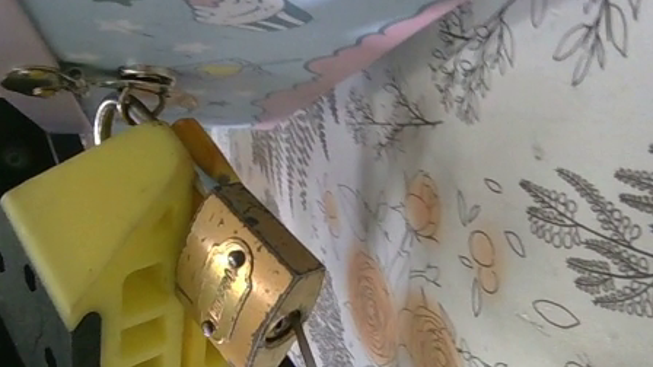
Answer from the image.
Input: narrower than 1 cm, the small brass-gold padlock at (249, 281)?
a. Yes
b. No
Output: b
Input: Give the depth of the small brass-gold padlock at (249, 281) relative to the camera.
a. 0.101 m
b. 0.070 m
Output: a
